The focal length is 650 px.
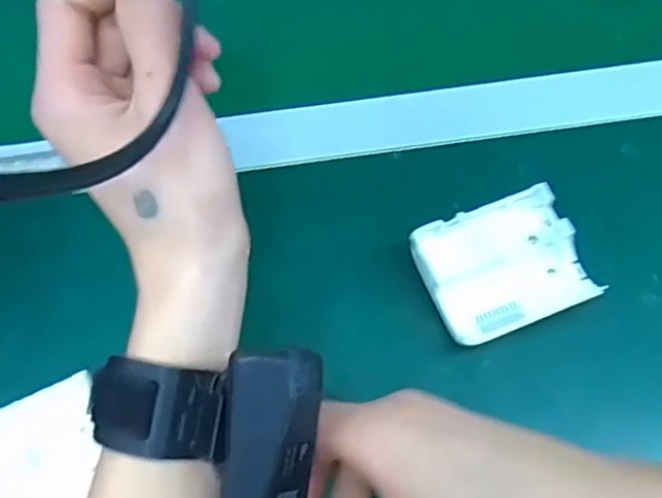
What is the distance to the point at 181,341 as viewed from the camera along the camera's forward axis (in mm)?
254

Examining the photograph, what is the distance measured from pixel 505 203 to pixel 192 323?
0.625 ft

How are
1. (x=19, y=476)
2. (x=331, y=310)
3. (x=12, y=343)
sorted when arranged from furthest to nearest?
(x=12, y=343) > (x=331, y=310) > (x=19, y=476)

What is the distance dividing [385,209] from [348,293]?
0.06m

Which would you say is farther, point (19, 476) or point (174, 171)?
point (19, 476)

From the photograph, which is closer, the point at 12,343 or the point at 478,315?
the point at 478,315

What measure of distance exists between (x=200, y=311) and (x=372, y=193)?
16.0 centimetres

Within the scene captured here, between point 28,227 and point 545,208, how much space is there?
1.065 feet

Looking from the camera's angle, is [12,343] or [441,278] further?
[12,343]

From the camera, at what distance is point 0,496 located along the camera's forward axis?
1.027 feet

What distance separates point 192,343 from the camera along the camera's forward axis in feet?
0.84

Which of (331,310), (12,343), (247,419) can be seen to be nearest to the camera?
(247,419)

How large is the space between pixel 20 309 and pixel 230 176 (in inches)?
9.40

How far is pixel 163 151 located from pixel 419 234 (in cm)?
15.6

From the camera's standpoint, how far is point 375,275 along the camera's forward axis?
38.1cm

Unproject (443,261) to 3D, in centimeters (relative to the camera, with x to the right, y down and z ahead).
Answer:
(6.0, 0.7, 34.7)

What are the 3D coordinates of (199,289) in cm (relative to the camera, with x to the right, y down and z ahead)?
(-5.2, 1.6, 25.6)

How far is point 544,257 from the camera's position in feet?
1.17

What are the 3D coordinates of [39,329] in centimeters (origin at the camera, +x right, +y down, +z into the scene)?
(-19.4, 5.4, 43.1)

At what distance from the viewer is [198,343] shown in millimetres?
257

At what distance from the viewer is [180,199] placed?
244 millimetres

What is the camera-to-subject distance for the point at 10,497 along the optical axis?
0.32 meters

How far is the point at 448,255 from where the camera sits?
349 mm
